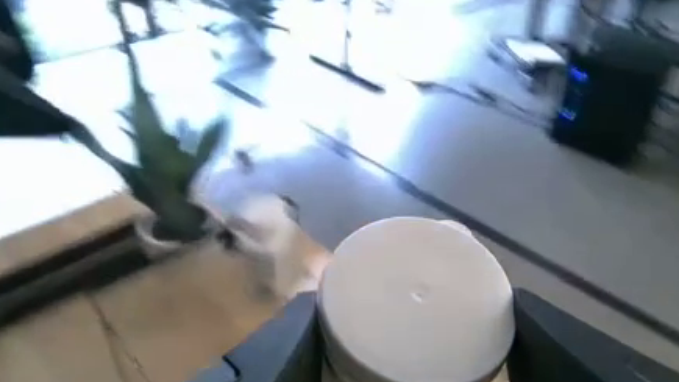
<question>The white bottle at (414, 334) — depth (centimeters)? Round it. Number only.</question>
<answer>9</answer>
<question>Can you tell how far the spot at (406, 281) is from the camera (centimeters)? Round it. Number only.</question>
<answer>10</answer>
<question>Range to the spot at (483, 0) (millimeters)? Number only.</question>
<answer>5035</answer>
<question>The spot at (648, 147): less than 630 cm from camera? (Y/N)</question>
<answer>Y</answer>
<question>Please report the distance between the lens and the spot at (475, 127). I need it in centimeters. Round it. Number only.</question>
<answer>292</answer>
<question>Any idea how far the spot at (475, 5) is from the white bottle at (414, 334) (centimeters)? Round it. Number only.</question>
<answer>536</answer>
